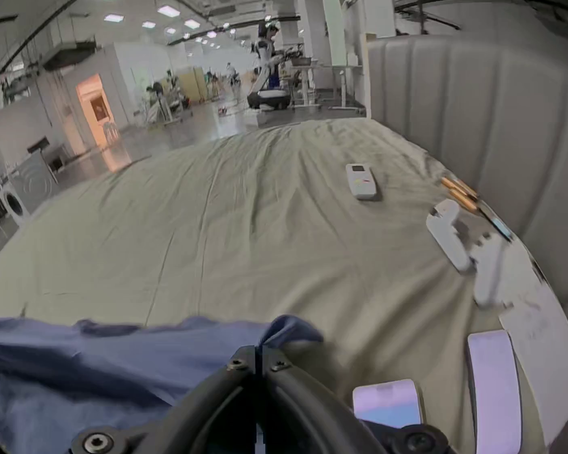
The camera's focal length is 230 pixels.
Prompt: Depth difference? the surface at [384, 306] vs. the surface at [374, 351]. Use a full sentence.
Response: The difference in camera distance, the surface at [384, 306] minus the surface at [374, 351], is 1.5 in.

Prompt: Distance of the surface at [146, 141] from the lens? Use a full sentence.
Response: The z-distance from the camera to the surface at [146, 141] is 149.5 in.

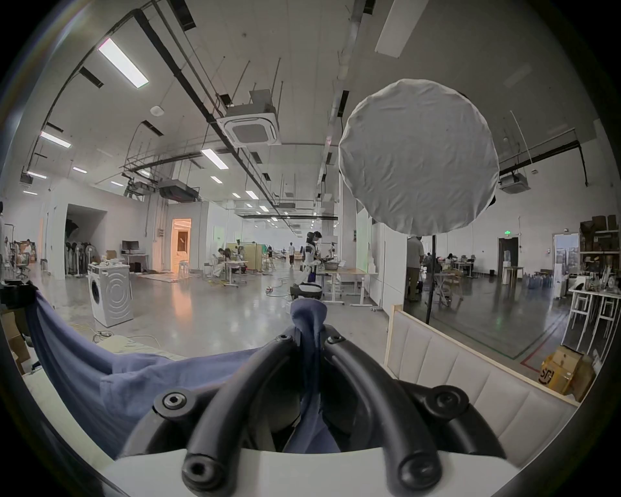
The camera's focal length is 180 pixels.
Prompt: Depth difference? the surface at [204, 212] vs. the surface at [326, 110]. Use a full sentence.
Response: The difference in camera distance, the surface at [204, 212] minus the surface at [326, 110], is 78.8 in.

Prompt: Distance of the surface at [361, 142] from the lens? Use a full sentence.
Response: The z-distance from the camera to the surface at [361, 142] is 31.0 in.

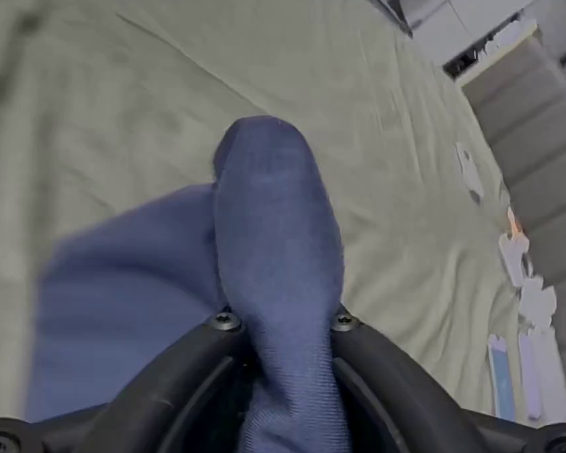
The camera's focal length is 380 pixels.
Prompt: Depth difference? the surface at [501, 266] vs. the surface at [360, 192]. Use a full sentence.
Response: The difference in camera distance, the surface at [501, 266] minus the surface at [360, 192], is 9.9 in.

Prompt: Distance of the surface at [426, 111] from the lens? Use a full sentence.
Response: The z-distance from the camera to the surface at [426, 111] is 32.1 in.

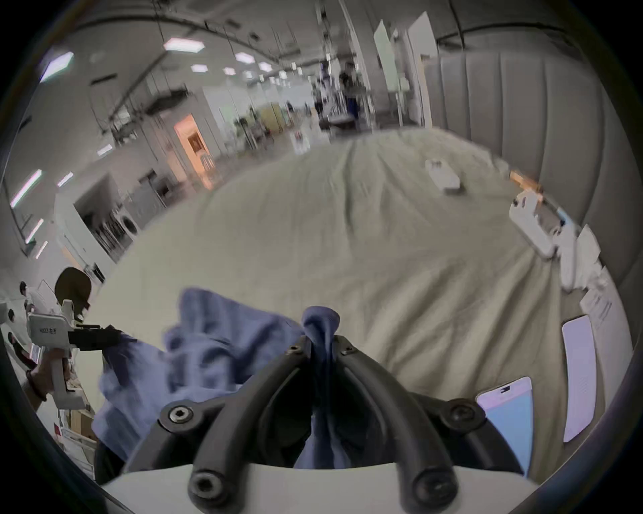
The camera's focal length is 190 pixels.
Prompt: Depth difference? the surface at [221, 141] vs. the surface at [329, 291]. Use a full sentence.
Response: The difference in camera distance, the surface at [221, 141] minus the surface at [329, 291], is 200.4 in.

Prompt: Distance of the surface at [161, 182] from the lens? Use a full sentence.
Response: The z-distance from the camera to the surface at [161, 182] is 196.2 in.

